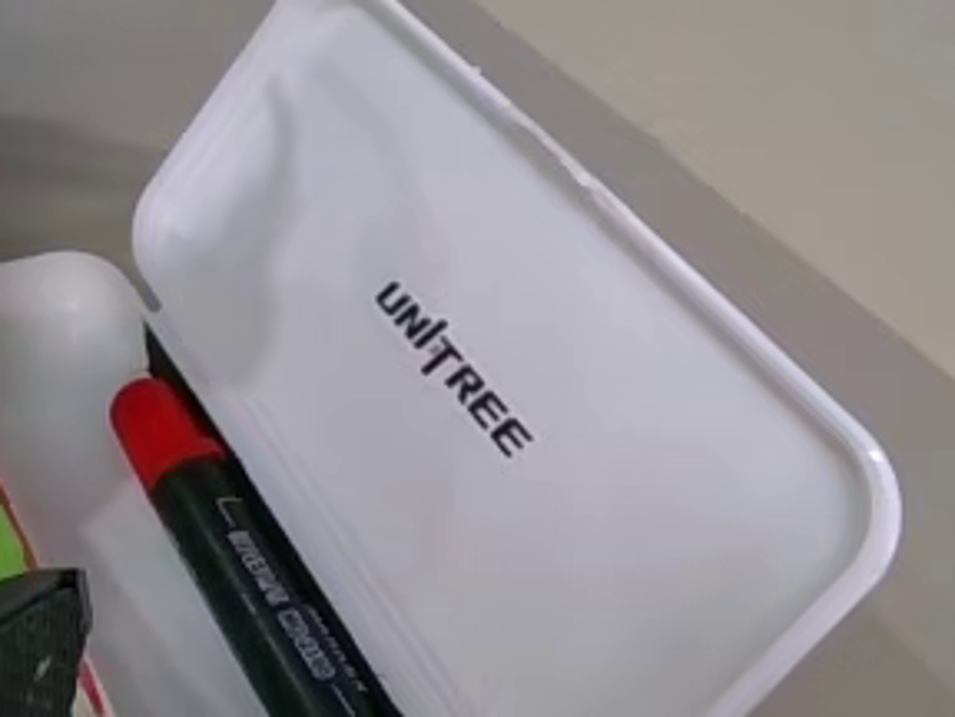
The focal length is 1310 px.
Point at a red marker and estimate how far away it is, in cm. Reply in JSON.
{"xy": [326, 705], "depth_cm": 24.2}
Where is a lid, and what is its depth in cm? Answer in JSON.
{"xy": [585, 512], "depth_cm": 23.8}
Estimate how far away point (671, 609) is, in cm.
22.2
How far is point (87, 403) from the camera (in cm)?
31.3
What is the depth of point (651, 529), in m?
0.228
